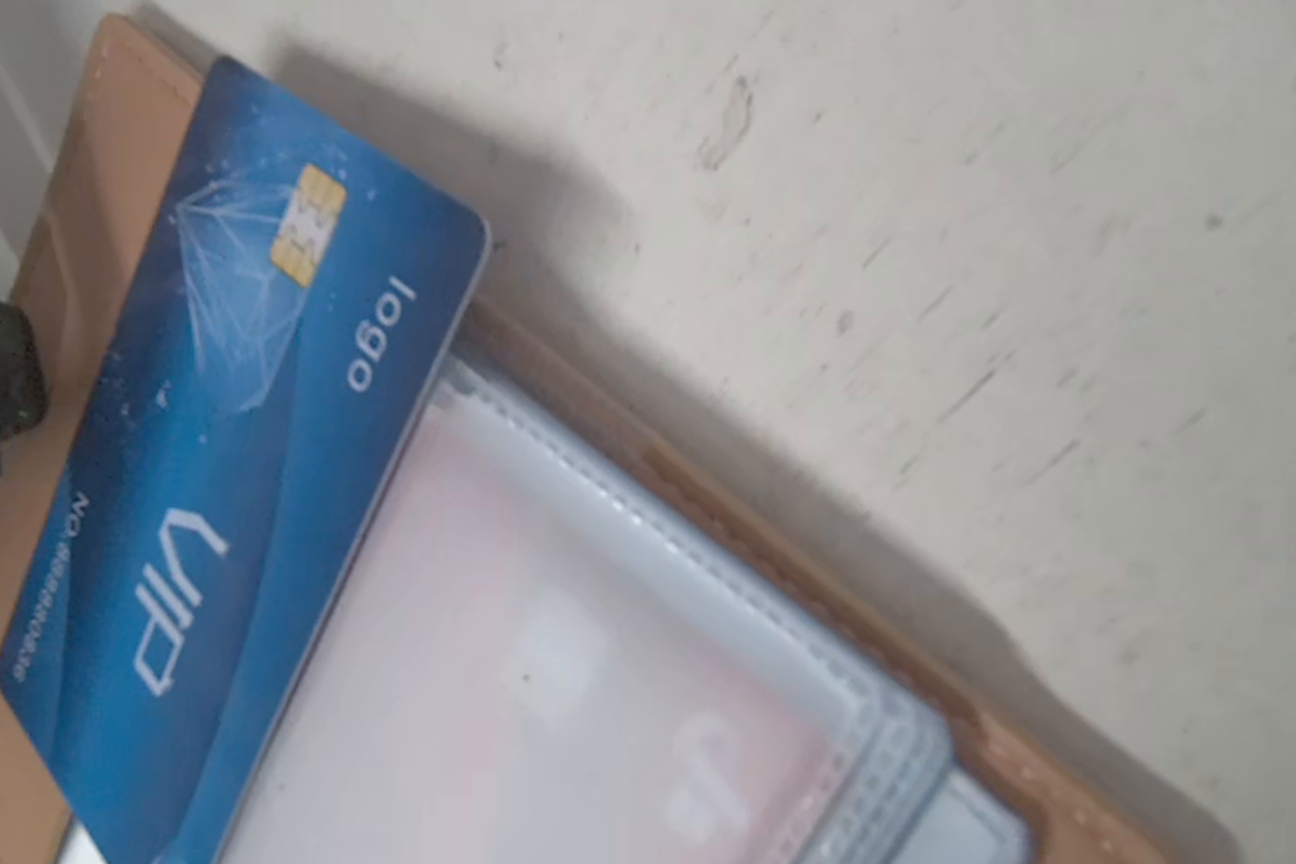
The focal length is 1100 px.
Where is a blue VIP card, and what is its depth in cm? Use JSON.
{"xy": [307, 265], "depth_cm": 11.2}
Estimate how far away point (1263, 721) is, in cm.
8.5
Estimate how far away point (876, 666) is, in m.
0.095
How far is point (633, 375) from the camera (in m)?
0.112
